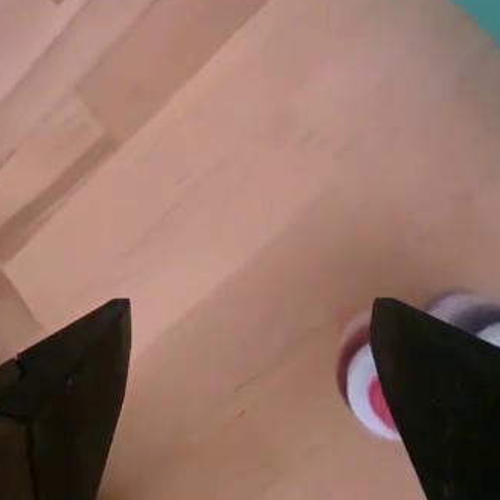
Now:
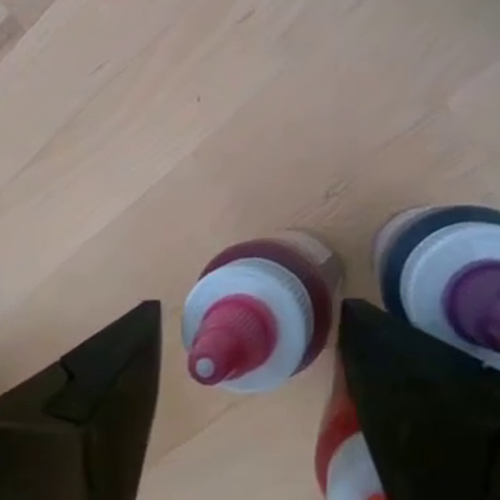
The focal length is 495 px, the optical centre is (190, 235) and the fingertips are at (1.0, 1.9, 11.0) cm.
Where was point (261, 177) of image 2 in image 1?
[325, 263]
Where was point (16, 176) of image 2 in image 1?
[112, 265]
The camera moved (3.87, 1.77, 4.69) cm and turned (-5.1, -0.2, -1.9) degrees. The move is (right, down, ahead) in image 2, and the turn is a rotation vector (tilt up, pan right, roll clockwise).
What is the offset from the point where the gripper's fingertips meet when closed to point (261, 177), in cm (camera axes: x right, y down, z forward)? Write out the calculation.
Same point in image 1: (325, 263)
Lens distortion: small
Without the rotation = (325, 263) rotated by (5.1, 0.2, 1.9) degrees = (326, 223)
Disparity in x = 326 − 261 = 65 px
Pixels from centre = 326 − 190 = 136 px
Depth = (focal length × move right − pixels from centre × move ahead) / disparity = (495 × 3.87 − 136 × 4.69) / 65 = (1915.65 − 637.84) / 65 = 1277.81 / 65 = 19.7 cm
Right of the camera = (x − centre x) × depth / focal length = (261 − 190) × 19.7 / 495 = 2.8 cm
Down from the camera = (y − centre y) × depth / focal length = (177 − 235) × 19.7 / 495 = -2.3 cm
Offset = (right, down, depth) − fingertips = (2.8, -2.3, 19.7) − (1.0, 1.9, 11.0) = (1.8, -4.2, 8.7) cm
Is that point where the fingertips would close? no
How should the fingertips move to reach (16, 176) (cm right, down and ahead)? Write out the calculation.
Same point in image 1: (112, 265)
Lens distortion: small
Without the rotation = (112, 265) rotated by (5.1, 0.2, 1.9) degrees = (114, 218)
Disparity in x = 114 − 16 = 98 px
Pixels from centre = 114 − 190 = -76 px
Depth = (focal length × move right − pixels from centre × move ahead) / disparity = (495 × 3.87 − (-76) × 4.69) / 98 = (1915.65 − (-356.44)) / 98 = 2272.09 / 98 = 23.2 cm
Right of the camera = (x − centre x) × depth / focal length = (16 − 190) × 23.2 / 495 = -8.2 cm
Down from the camera = (y − centre y) × depth / focal length = (176 − 235) × 23.2 / 495 = -2.8 cm
Offset = (right, down, depth) − fingertips = (-8.2, -2.8, 23.2) − (1.0, 1.9, 11.0) = (-9.2, -4.7, 12.2) cm
Is that point where the fingertips would close? no
